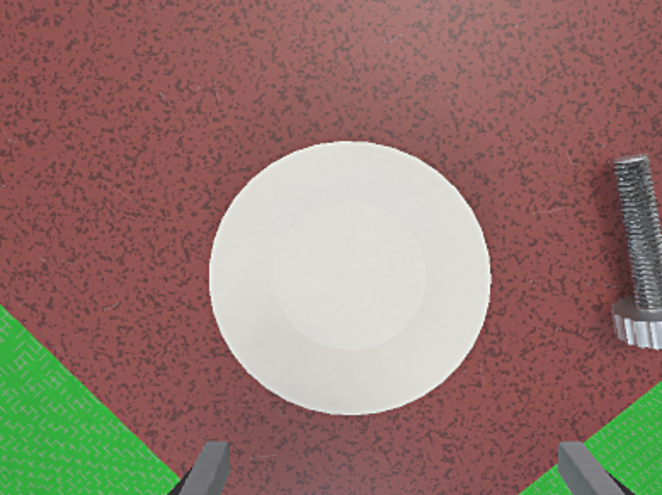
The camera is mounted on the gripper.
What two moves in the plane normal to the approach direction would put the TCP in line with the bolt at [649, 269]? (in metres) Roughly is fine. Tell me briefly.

0.16 metres right and 0.01 metres up, then it's aligned.

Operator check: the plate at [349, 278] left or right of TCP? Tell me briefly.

Left, that's it.

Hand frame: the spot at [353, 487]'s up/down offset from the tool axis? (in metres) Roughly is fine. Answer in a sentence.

You need 0.16 metres down.

